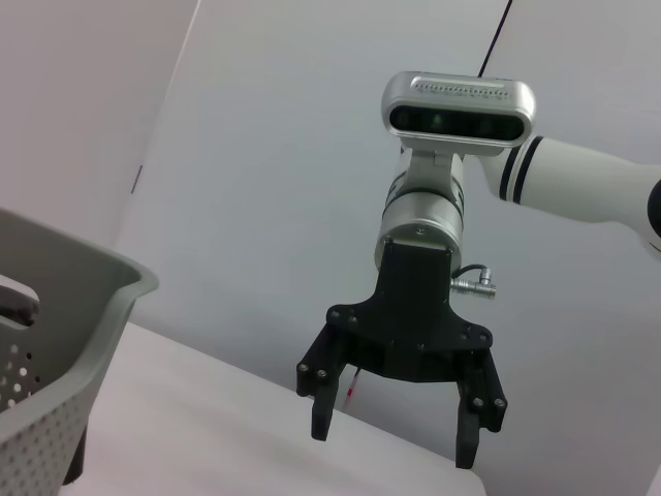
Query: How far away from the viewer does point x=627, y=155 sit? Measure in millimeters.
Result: 812 millimeters from the camera.
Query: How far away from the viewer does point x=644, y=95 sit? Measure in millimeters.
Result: 808 millimeters from the camera.
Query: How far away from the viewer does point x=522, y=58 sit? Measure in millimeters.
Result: 822 millimeters from the camera.
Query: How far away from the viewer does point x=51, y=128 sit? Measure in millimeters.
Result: 668 millimeters from the camera.
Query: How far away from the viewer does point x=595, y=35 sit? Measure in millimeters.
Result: 813 millimeters from the camera.
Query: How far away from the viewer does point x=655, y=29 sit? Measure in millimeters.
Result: 806 millimeters from the camera.
